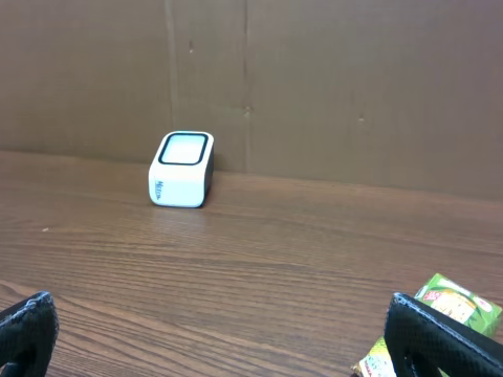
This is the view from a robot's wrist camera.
(1) distance gripper fingertips→the green packet located at (460,304)?
Solution: about 0.275 metres
